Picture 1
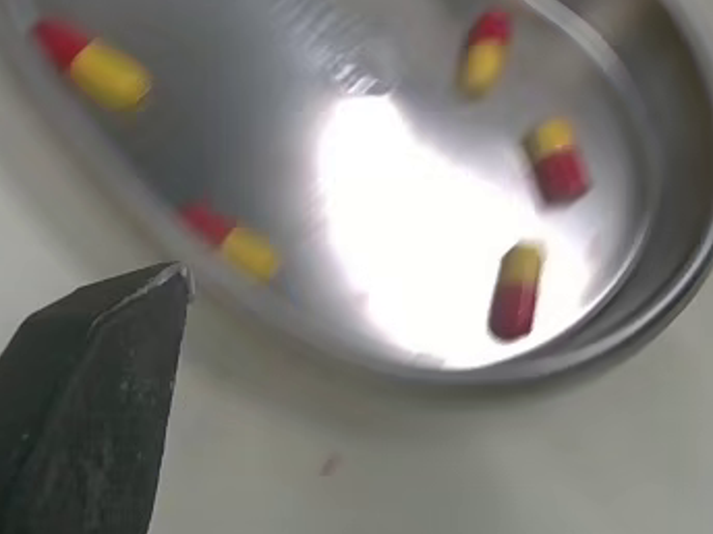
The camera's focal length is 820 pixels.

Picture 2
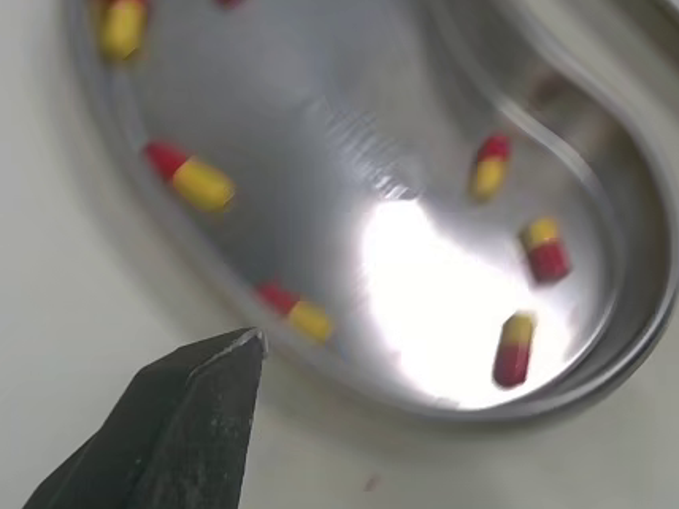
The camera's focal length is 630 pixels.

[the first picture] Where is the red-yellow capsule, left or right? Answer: Left
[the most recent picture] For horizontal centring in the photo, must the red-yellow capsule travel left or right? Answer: Right
